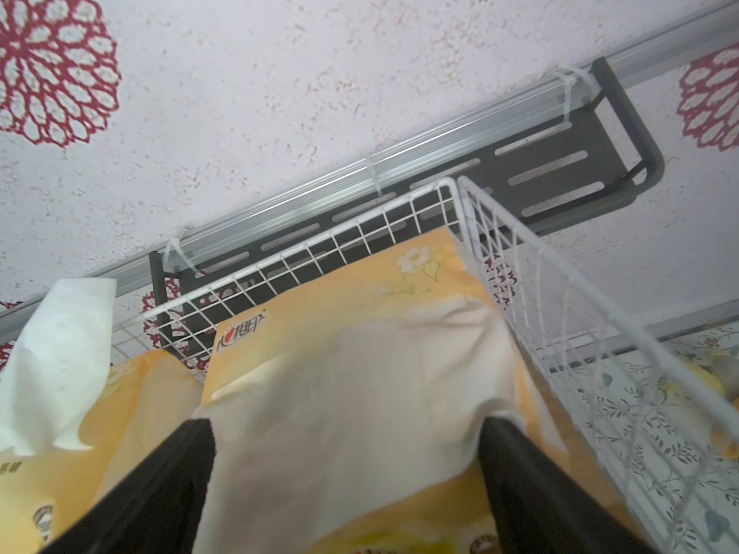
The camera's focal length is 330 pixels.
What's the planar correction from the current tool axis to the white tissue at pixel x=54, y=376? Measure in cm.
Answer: left: 12.9 cm and down: 2.3 cm
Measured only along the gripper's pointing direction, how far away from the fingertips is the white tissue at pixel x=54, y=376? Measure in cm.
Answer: 4.4 cm
